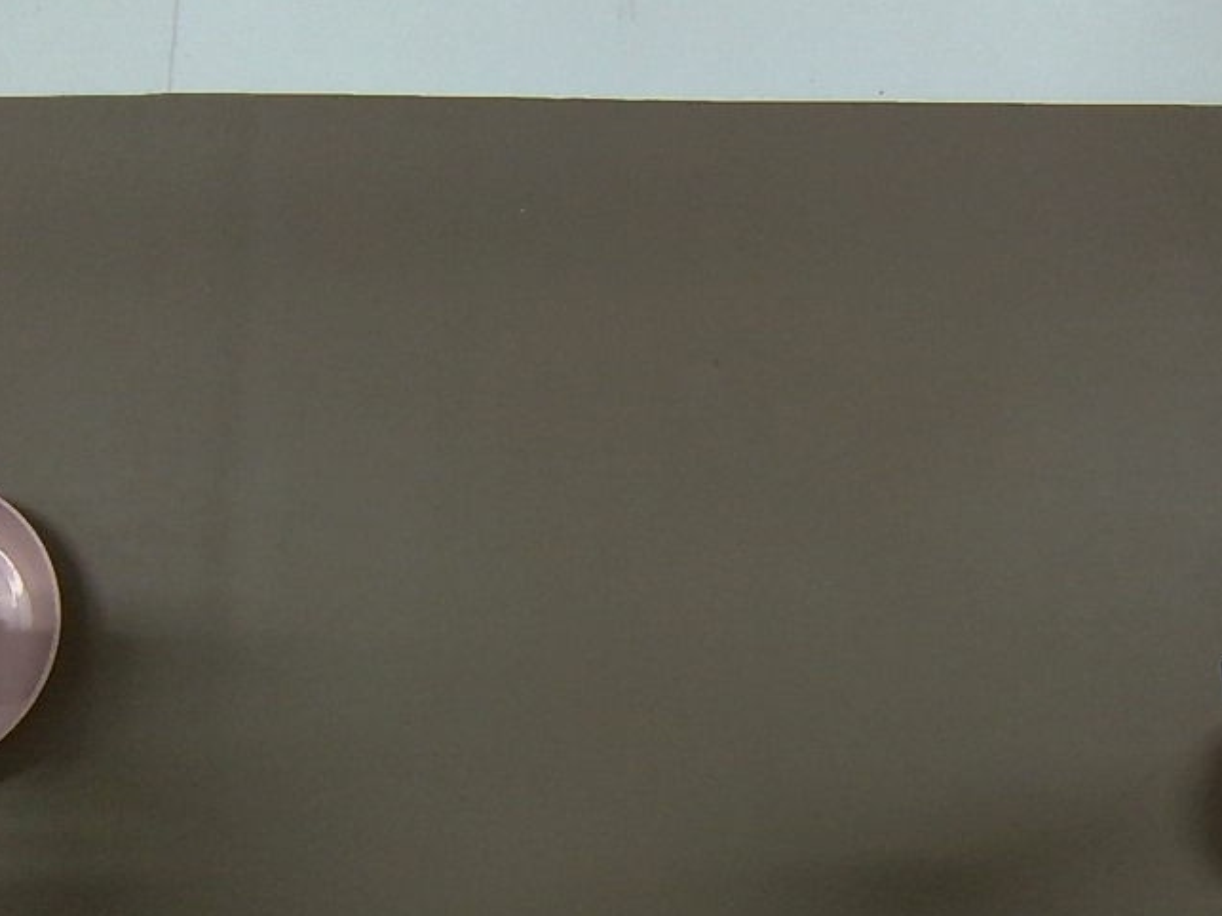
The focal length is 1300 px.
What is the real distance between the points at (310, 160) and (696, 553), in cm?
39.5
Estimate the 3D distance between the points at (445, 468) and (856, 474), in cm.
28.2
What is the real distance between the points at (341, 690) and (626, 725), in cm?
19.1
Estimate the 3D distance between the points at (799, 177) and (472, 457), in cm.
30.5
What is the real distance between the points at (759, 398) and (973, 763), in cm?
28.7
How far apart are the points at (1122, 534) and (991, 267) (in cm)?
21.0
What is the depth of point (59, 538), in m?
0.876
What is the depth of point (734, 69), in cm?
93.9
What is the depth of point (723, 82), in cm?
93.6
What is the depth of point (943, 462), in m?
0.897
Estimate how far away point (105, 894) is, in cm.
84.3
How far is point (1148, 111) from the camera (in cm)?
93.4
